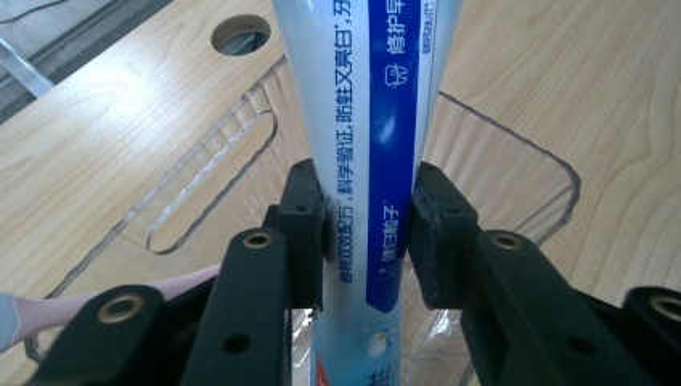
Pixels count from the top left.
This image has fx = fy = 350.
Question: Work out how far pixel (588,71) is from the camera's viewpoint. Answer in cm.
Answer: Approximately 24.3 cm

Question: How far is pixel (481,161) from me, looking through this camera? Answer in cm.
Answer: Approximately 21.6 cm

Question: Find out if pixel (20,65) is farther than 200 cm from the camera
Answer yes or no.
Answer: No

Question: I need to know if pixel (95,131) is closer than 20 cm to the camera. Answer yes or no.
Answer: No

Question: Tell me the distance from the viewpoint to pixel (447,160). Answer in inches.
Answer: Approximately 8.6 in

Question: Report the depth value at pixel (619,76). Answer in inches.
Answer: Approximately 9.4 in

